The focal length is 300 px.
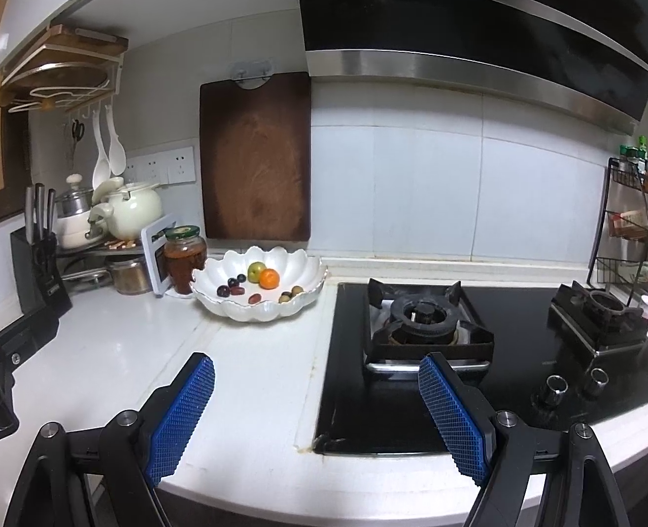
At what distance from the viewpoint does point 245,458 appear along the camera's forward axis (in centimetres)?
28.4

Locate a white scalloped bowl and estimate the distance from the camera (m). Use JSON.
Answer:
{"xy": [307, 271], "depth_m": 0.684}

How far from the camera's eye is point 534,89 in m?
0.444

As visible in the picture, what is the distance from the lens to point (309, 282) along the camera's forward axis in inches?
26.22

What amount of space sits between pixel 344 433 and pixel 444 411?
0.895 feet

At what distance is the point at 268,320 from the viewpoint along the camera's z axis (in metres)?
0.559

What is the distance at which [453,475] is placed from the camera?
0.824 ft

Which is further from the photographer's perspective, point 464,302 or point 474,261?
point 474,261

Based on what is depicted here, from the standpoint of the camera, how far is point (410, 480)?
10.00 inches

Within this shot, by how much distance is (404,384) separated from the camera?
1.286 ft

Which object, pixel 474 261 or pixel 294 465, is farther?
pixel 474 261

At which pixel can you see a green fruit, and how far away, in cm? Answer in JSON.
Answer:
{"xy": [254, 271], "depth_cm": 67.7}

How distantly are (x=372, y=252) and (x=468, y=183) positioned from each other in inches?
11.50

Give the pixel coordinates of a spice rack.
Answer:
[647, 227]

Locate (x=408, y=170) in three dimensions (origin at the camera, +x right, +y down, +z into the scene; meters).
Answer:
(0.191, -0.210, 0.649)

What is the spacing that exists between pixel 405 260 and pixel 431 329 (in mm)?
302

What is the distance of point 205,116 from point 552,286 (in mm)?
991

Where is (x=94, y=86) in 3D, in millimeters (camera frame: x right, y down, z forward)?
(-551, -434, 482)

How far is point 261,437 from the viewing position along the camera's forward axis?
31.6 centimetres

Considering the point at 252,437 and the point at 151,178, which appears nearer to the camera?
the point at 252,437

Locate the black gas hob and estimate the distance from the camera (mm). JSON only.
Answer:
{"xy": [485, 340], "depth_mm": 405}
